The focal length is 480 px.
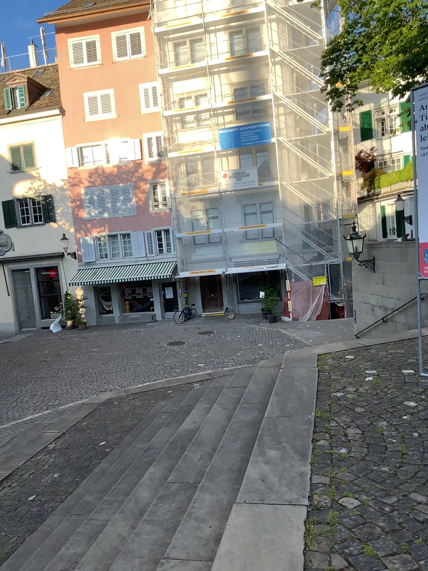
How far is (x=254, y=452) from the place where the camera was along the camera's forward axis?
300 cm

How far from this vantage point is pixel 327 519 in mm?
2217

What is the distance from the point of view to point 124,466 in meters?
4.52

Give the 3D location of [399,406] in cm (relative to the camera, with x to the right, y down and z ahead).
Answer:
(142, 96, 362)

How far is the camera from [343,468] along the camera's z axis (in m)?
2.71

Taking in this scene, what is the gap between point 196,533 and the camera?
2.41 m

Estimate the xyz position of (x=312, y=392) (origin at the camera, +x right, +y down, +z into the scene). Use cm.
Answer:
(86, 99, 414)

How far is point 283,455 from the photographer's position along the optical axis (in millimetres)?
2922

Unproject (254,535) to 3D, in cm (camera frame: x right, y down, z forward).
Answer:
(18, 113, 210)

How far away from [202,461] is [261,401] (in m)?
1.03

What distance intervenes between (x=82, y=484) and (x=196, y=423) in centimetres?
131

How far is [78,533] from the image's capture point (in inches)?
134

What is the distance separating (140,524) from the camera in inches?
116

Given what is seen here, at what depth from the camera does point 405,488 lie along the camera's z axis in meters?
2.45
